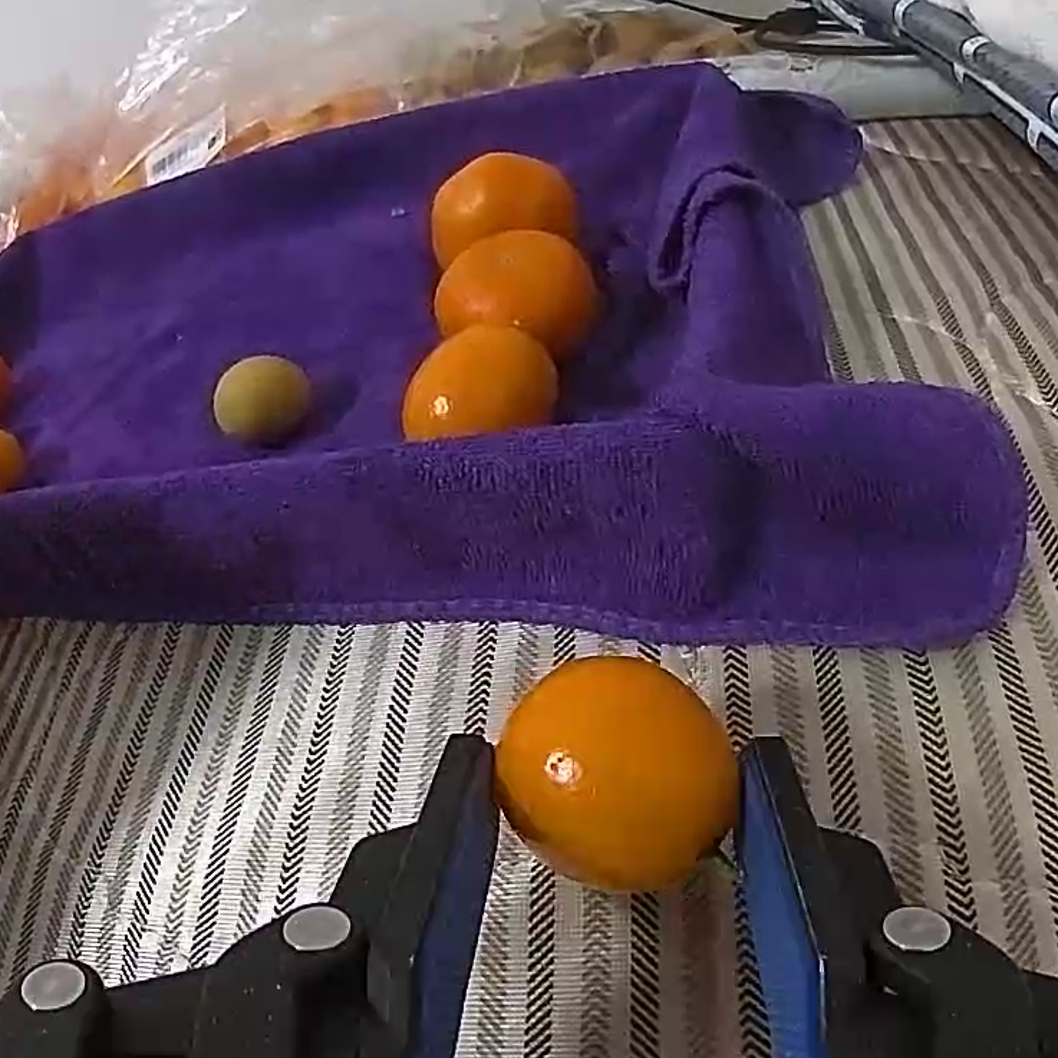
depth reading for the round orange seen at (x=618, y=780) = 10.5 cm
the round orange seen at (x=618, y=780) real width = 3.1 cm
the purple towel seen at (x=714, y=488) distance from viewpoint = 14.3 cm
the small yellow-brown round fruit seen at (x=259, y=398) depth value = 20.8 cm
